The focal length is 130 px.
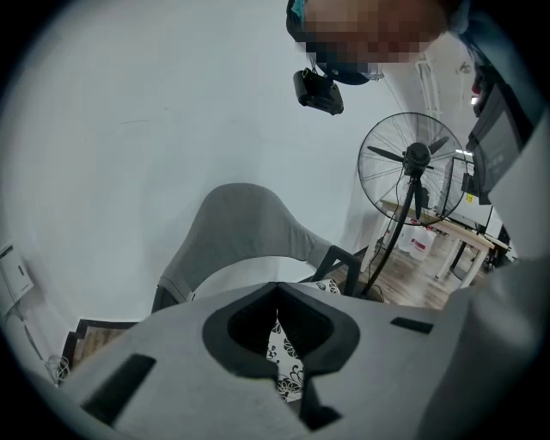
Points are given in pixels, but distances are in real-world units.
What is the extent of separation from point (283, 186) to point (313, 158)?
0.768ft

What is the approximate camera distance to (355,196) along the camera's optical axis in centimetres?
98.0

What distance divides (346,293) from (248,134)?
67.9cm

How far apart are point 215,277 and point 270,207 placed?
1.424 ft

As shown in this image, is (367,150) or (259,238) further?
(367,150)

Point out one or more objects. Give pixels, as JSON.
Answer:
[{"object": "fan", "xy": [418, 159]}]

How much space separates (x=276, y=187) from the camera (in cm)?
58.7

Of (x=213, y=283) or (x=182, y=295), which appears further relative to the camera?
(x=213, y=283)

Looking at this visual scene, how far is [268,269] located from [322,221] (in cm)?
47.4

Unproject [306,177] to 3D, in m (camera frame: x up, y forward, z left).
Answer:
(0.219, 0.655, -0.161)

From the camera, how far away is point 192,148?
0.363 meters

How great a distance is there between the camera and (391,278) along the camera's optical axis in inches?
41.52

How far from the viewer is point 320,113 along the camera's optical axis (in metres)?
0.555

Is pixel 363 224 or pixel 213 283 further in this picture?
pixel 363 224

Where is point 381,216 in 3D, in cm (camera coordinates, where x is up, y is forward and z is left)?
(2.0, 108.7, -105.2)

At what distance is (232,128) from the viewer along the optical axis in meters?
0.404

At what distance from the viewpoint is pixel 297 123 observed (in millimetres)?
520

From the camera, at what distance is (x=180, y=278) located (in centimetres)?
23.3
